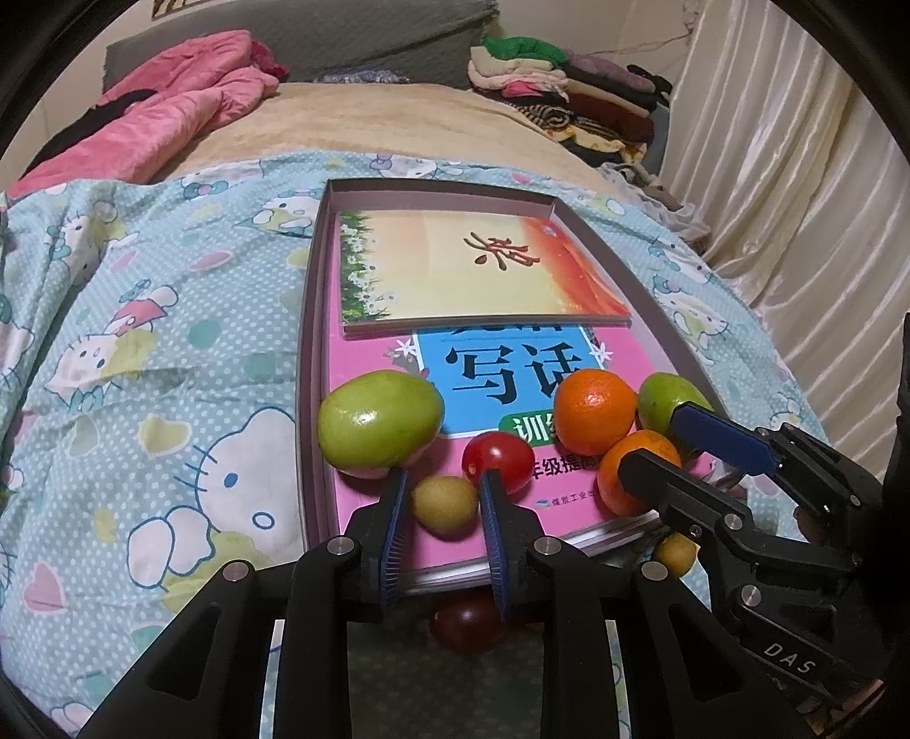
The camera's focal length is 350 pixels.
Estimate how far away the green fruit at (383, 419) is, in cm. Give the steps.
True span ≈ 4.9 cm
Endpoints: (317, 442), (443, 399)
Apparent span = √((443 − 317)² + (442 − 399)²) = 133 px
Depth = focal length × true span / apparent span = 350 × 4.9 / 133 = 12.9 cm
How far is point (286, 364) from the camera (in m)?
0.167
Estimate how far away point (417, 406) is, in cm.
12.5
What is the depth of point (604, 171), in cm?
116.0
